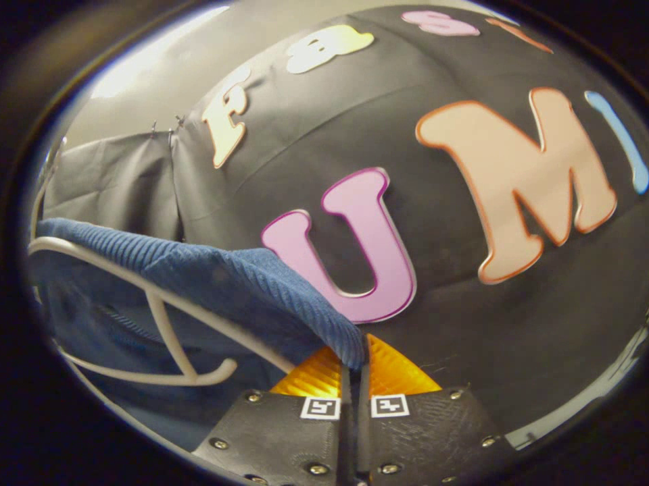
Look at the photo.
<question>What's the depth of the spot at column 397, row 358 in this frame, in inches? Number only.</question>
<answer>3.8</answer>
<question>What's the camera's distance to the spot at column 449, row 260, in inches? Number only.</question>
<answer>10.9</answer>
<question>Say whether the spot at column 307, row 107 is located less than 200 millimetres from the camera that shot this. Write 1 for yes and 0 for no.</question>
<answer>0</answer>
